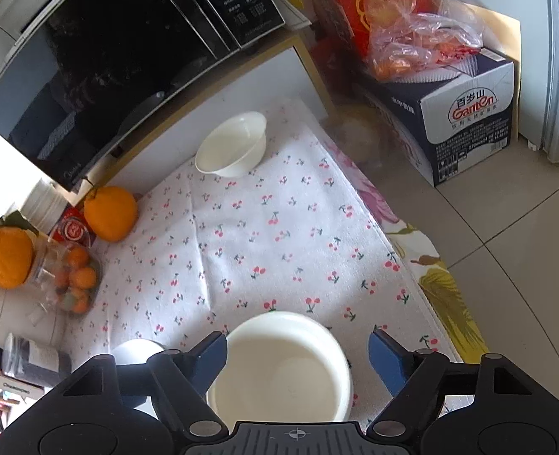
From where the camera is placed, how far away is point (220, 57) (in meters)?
0.411

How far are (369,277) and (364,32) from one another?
1.771 ft

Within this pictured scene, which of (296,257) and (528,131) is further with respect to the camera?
(528,131)

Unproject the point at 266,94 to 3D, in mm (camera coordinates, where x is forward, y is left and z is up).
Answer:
(522, 26, 236)

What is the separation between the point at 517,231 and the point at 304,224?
0.476 meters

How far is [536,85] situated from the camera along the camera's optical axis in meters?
0.424

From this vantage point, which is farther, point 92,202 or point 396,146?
point 396,146

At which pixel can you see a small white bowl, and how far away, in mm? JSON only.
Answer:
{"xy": [234, 147], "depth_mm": 466}

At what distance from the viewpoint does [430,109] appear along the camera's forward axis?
0.485m

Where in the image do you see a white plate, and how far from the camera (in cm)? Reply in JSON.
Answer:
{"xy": [131, 349], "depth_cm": 30.2}

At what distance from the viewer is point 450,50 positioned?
44.0cm

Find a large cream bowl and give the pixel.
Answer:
(281, 366)

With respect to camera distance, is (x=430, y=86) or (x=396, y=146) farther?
(x=396, y=146)

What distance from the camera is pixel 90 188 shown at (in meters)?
0.538

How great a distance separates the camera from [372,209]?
305 mm

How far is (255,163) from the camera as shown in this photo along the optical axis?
16.48 inches

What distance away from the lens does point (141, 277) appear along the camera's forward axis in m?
0.430

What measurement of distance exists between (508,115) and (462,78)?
0.591 ft

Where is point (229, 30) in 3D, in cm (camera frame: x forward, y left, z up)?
(38.4, 7.5, 28.4)

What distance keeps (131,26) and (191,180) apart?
0.886 feet
